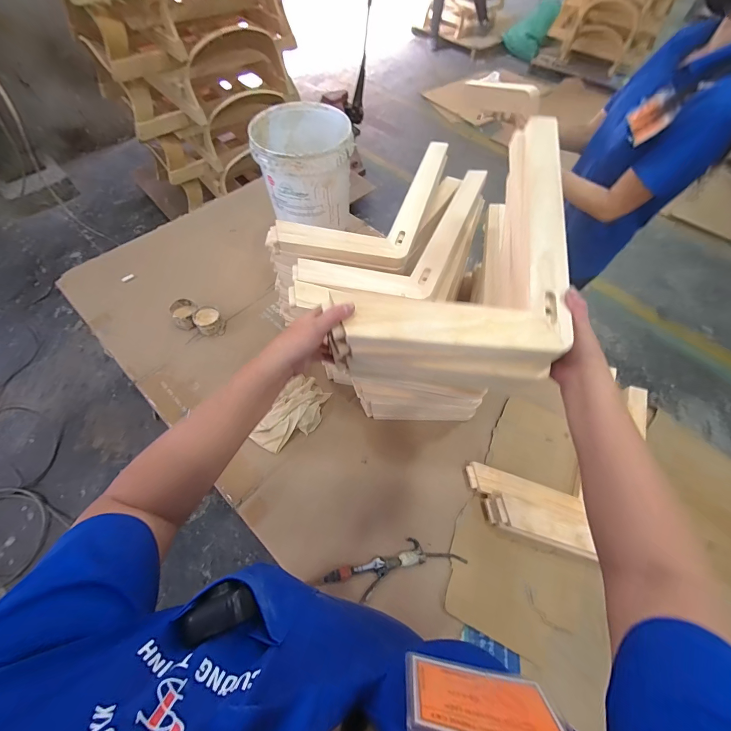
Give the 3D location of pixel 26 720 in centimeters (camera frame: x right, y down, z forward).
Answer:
(-16.1, 16.9, 15.3)

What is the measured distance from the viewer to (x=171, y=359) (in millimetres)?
996

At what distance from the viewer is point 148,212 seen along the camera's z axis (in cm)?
208.7

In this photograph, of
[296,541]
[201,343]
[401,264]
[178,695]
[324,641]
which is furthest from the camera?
[201,343]

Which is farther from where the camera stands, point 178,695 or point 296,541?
point 296,541

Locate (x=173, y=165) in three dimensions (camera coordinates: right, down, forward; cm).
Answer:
(-102.3, -106.9, 171.3)

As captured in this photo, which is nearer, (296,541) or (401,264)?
(401,264)

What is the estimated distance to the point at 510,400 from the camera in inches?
35.63

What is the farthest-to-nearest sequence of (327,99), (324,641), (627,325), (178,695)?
1. (327,99)
2. (627,325)
3. (324,641)
4. (178,695)

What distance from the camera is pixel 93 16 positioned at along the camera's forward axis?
1145mm

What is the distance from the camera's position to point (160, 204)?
2.050m

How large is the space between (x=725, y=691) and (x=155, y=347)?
124.0 cm

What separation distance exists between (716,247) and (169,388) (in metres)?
3.001

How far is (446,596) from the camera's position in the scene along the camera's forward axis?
69.9 centimetres

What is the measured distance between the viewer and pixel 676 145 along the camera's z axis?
2.250 ft

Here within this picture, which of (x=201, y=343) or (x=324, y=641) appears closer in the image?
(x=324, y=641)

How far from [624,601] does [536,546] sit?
497 mm

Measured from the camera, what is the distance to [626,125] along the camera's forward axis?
0.755 meters

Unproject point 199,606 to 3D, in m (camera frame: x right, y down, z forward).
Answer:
(-0.120, 0.174, 0.233)

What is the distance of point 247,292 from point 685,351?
2.190 metres

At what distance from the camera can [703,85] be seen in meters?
0.637

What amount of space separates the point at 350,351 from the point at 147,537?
0.920ft

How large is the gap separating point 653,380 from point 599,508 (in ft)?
6.063
